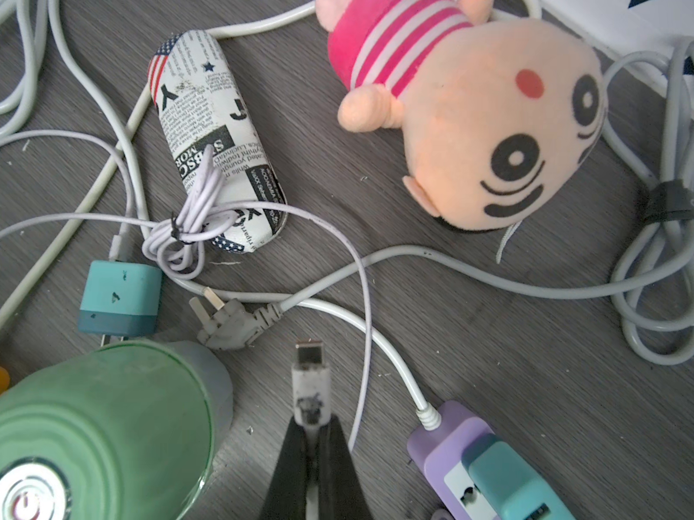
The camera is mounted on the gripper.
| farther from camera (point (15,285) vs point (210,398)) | point (15,285) |
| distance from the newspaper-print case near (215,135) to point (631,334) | 31.2 cm |
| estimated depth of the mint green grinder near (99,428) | 9.0 cm |
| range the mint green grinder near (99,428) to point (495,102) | 20.8 cm |
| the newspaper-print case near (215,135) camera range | 17.9 cm |
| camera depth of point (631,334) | 22.5 cm |
